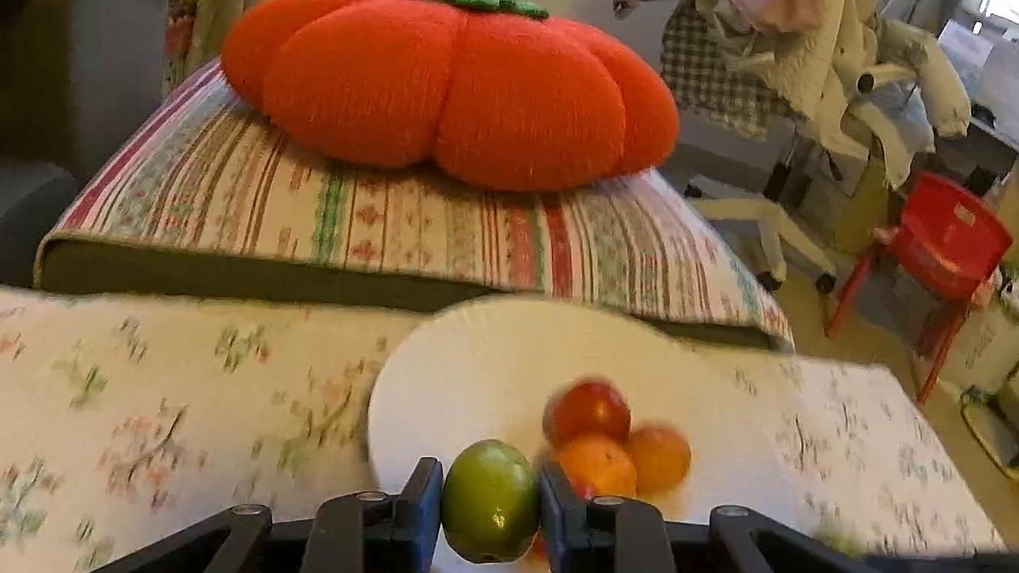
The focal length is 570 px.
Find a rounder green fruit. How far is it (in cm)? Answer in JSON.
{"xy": [490, 493], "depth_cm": 13.4}
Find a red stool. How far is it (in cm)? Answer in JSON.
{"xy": [949, 240], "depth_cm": 96.3}
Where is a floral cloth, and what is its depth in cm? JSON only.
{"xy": [64, 432], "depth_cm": 20.5}
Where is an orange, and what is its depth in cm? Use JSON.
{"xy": [658, 449], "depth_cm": 26.2}
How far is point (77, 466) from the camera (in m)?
0.199
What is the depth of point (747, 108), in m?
1.053
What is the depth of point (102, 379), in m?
0.230
